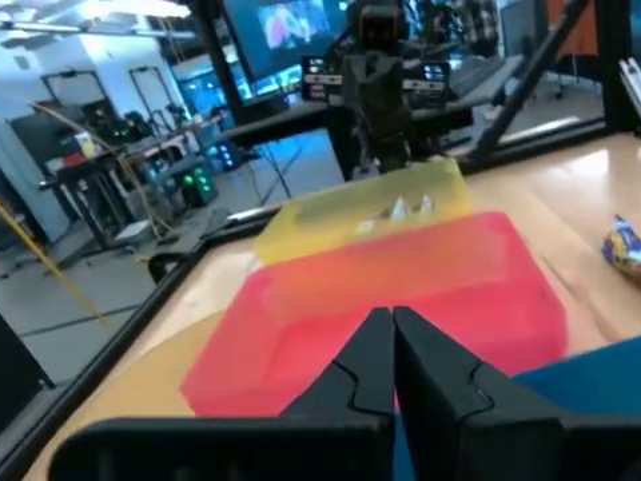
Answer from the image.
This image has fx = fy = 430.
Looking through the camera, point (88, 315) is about 308 centimeters away.
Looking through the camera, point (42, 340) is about 299 centimeters away.
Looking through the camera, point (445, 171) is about 58 centimeters away.
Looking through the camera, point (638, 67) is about 59 centimeters away.
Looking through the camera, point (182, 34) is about 492 centimeters away.
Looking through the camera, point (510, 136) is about 74 centimeters away.
